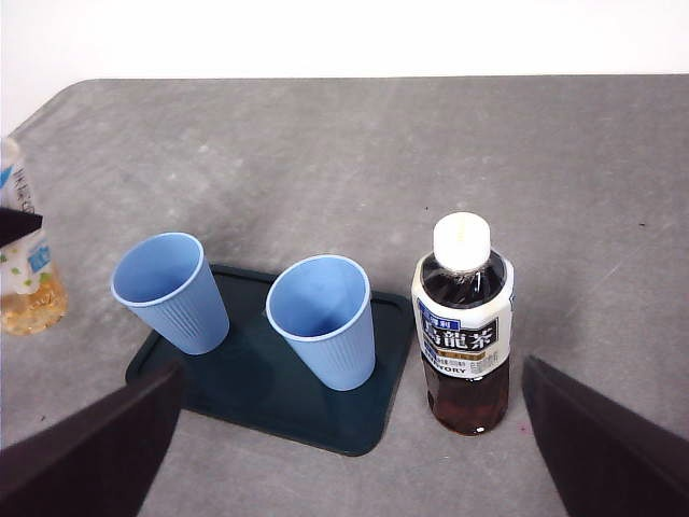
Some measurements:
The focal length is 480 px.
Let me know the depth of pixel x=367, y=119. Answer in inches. 27.6 in.
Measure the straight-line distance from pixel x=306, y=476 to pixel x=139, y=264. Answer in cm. 23.8 cm.
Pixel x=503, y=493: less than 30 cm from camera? No.
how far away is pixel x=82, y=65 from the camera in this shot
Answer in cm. 91.0 cm.
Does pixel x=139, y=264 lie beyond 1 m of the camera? No.
